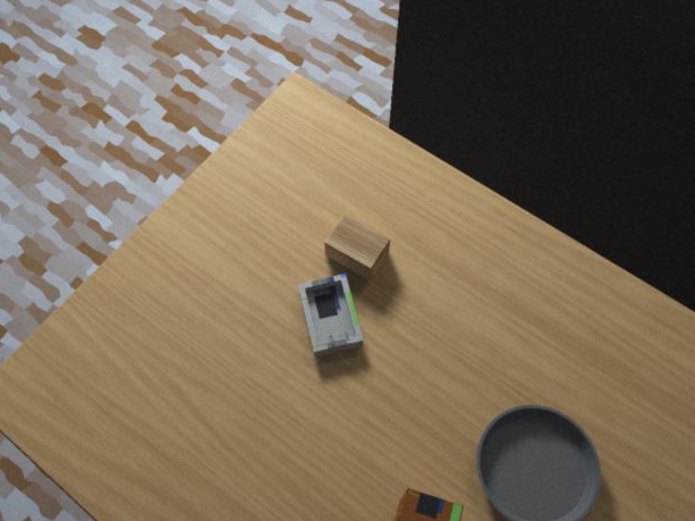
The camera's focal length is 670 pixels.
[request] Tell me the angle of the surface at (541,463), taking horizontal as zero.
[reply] about 0 deg
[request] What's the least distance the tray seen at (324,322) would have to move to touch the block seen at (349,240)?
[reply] about 1.4 centimetres
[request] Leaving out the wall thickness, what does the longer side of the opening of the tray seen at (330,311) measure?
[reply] about 6.7 centimetres
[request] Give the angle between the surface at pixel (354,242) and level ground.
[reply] about 0 deg
